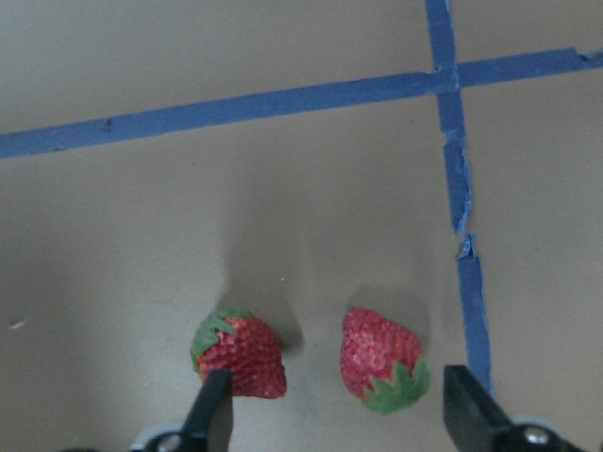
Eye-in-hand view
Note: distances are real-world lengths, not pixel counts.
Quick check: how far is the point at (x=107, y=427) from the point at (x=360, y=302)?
about 11.8 cm

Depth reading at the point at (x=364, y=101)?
about 17.6 cm

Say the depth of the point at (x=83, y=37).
about 17.4 cm

